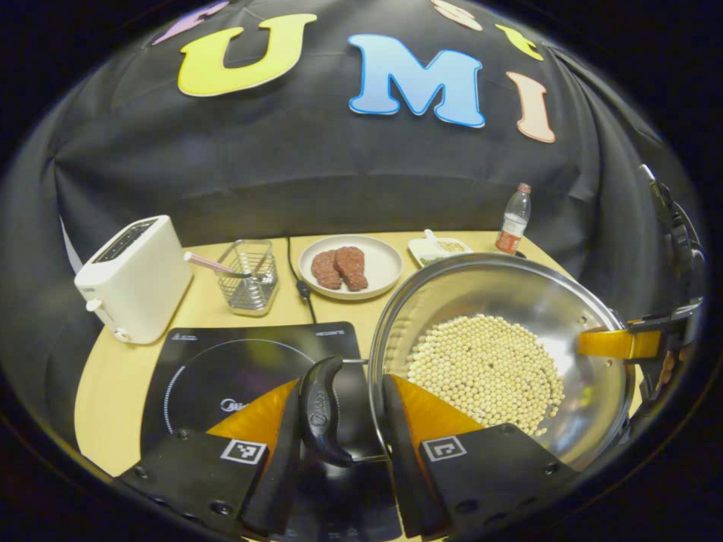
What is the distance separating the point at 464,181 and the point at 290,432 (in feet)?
2.313

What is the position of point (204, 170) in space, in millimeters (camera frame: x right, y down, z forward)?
(-368, -278, 441)

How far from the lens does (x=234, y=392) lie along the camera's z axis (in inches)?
8.58

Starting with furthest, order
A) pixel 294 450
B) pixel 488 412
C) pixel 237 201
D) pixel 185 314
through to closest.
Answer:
pixel 237 201 > pixel 185 314 > pixel 488 412 > pixel 294 450

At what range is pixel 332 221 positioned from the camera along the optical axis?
2.049 ft

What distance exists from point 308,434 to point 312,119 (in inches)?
23.30

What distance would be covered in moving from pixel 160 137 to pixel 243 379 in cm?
62.6

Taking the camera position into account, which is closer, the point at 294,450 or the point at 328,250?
the point at 294,450

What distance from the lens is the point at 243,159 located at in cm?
45.6

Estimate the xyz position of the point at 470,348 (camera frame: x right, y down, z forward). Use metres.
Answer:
(0.110, 0.086, 0.214)

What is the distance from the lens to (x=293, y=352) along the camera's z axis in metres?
0.282

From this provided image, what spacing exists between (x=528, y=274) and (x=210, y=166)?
649mm

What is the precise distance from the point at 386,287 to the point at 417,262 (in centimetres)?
15.4

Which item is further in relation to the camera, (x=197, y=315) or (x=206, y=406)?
(x=197, y=315)

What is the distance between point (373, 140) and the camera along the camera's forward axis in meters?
0.494

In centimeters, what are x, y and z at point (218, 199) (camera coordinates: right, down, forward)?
(-35.2, -20.8, 50.5)

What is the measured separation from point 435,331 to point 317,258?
366 mm

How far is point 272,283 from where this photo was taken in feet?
1.435

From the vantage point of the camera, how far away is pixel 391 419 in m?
0.092

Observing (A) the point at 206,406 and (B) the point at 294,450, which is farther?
(A) the point at 206,406

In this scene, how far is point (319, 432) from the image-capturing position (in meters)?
0.087

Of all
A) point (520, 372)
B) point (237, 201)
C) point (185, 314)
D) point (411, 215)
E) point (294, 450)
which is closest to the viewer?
point (294, 450)

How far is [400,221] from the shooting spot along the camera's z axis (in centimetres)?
65.8
